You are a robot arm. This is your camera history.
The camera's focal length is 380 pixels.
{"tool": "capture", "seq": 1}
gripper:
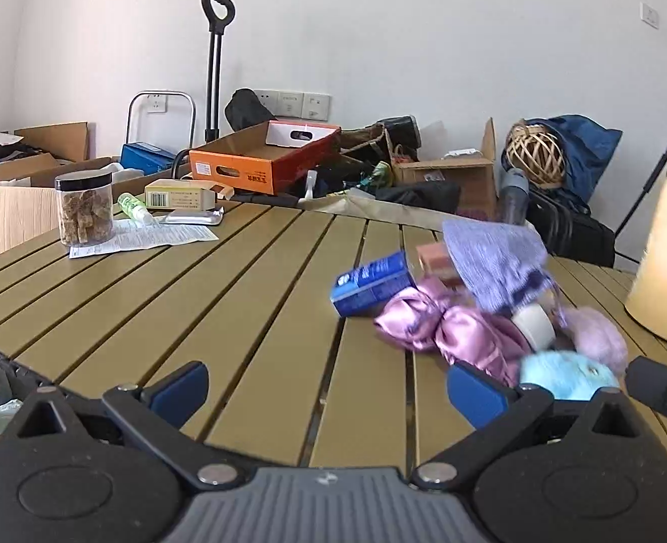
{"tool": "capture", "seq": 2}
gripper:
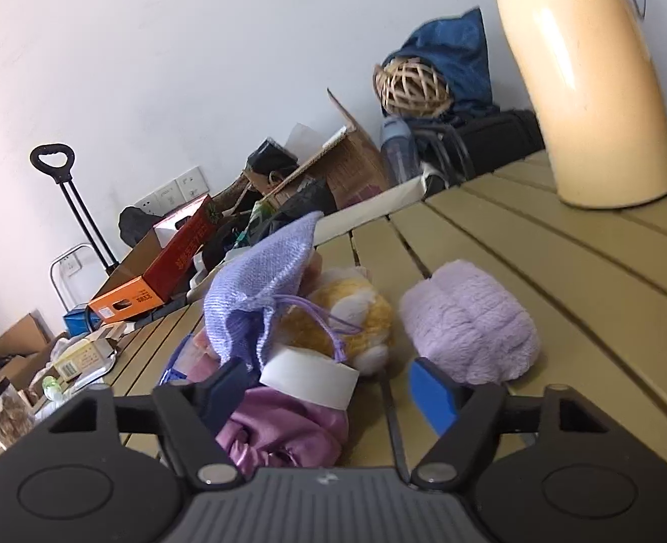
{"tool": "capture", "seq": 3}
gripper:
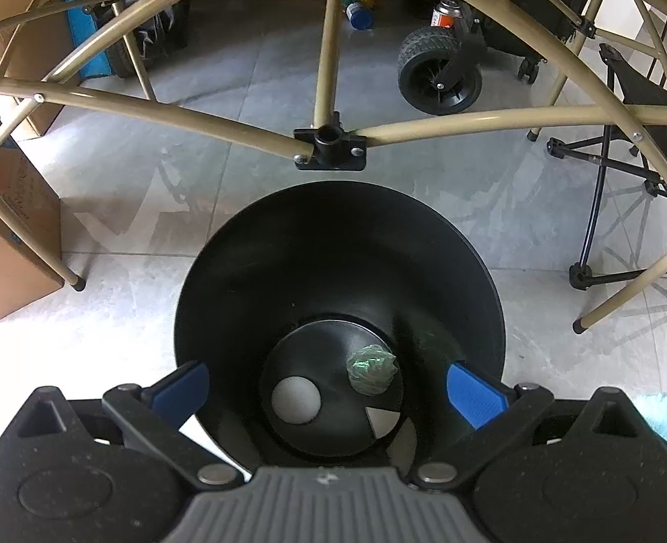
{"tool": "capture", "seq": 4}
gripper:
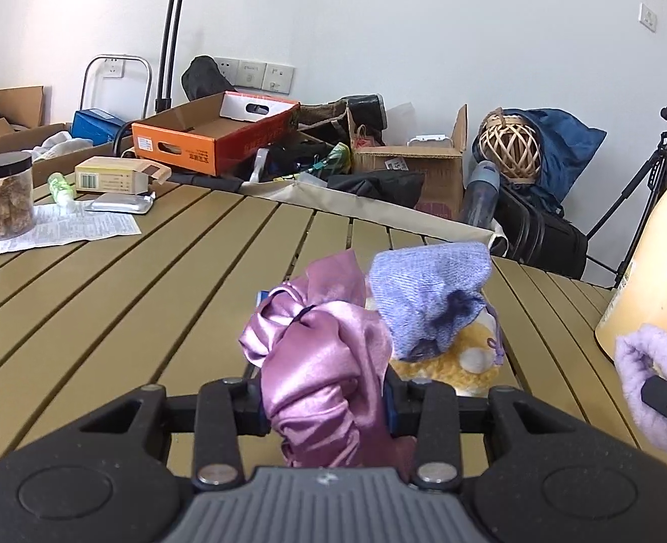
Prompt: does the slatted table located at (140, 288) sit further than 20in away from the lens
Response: No.

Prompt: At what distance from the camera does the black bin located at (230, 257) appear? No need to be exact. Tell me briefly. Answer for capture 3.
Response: About 11in.

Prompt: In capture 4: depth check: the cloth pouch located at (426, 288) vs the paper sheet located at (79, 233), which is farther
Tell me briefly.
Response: The more distant is the paper sheet.

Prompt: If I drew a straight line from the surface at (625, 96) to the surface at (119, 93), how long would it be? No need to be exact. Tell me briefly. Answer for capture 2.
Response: roughly 50in

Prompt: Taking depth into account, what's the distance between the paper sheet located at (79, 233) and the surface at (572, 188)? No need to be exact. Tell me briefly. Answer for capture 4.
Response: Looks like 52in.

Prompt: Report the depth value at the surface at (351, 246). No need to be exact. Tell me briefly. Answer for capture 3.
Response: It's about 13in away.

